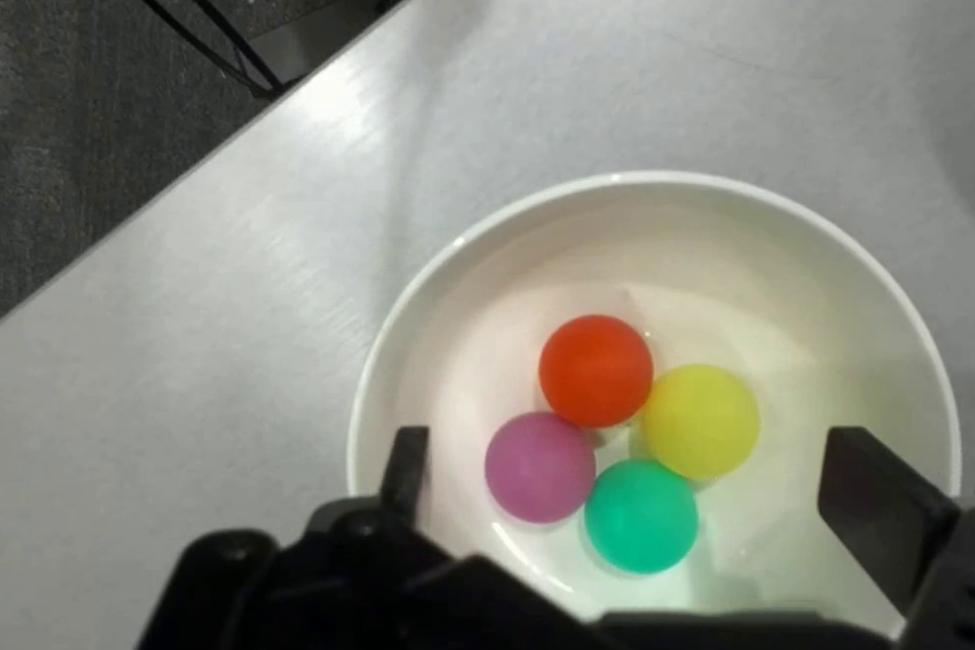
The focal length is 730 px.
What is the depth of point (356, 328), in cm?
29.1
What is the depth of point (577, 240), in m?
0.242
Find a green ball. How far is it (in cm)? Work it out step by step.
Position in the image: (642, 514)
Edges: (592, 493), (693, 544)
Span in pixels = sqrt((693 - 592)^2 + (544 - 493)^2) = 113 px
Actual span ≈ 3.7 cm
Distance = focal length * actual span / span in pixels = 730 * 3.7 / 113 = 23.9 cm
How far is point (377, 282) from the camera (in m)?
0.287
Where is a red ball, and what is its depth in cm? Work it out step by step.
Position in the image: (594, 372)
Edges: (542, 393), (650, 350)
Span in pixels = sqrt((650 - 542)^2 + (393 - 350)^2) = 116 px
Actual span ≈ 3.9 cm
Distance = focal length * actual span / span in pixels = 730 * 3.9 / 116 = 24.5 cm
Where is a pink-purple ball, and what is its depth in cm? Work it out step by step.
Position in the image: (541, 468)
Edges: (492, 439), (587, 498)
Span in pixels = sqrt((587 - 492)^2 + (498 - 439)^2) = 112 px
Actual span ≈ 3.8 cm
Distance = focal length * actual span / span in pixels = 730 * 3.8 / 112 = 24.8 cm
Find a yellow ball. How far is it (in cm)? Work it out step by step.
Position in the image: (700, 421)
Edges: (650, 395), (753, 447)
Span in pixels = sqrt((753 - 650)^2 + (447 - 395)^2) = 115 px
Actual span ≈ 3.7 cm
Distance = focal length * actual span / span in pixels = 730 * 3.7 / 115 = 23.5 cm
